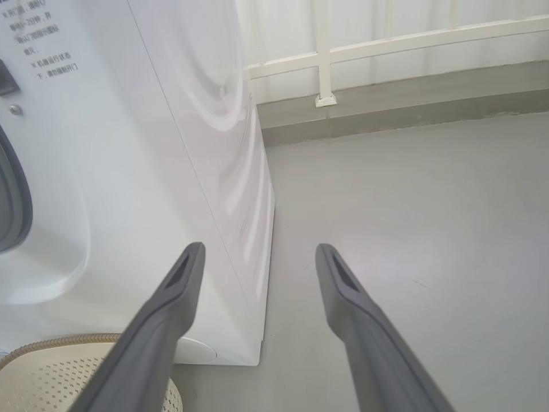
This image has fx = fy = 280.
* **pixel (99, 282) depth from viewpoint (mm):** 287
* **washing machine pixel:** (144, 143)
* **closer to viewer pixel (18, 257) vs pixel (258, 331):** pixel (18, 257)
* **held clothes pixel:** No held clothes visible
